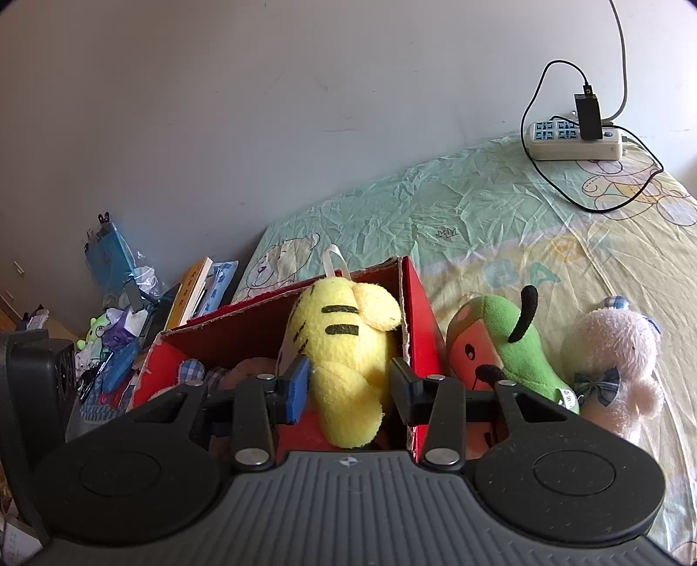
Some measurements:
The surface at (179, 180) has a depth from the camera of 0.660 m.
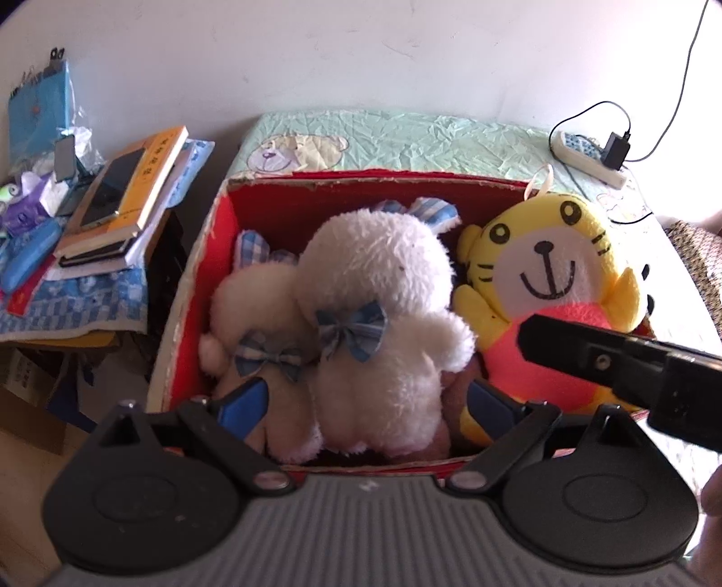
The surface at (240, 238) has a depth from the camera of 0.234 m.
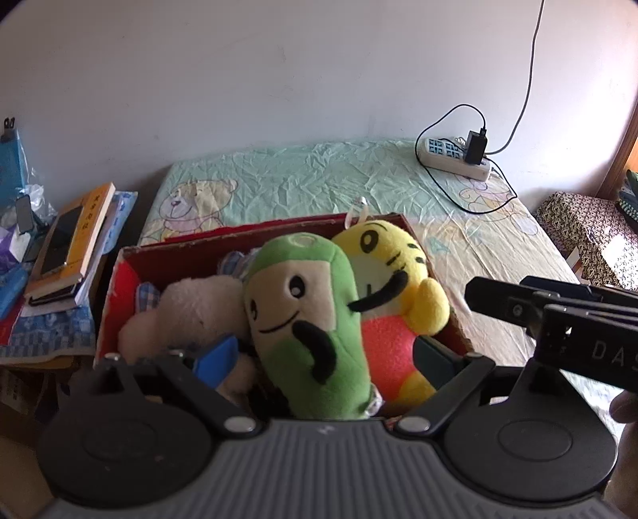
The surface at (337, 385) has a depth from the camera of 0.148 m.
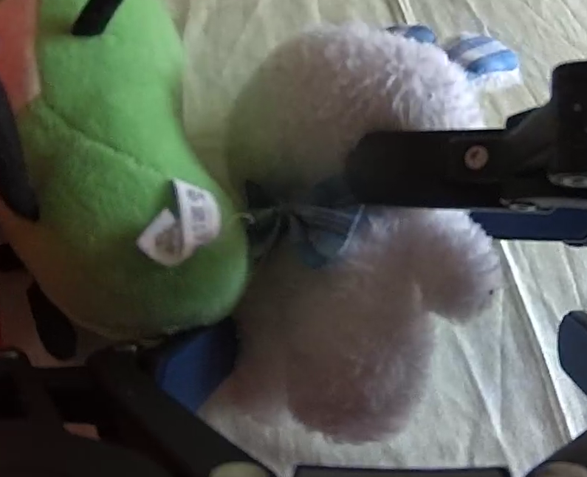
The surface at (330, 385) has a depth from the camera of 0.135 m.
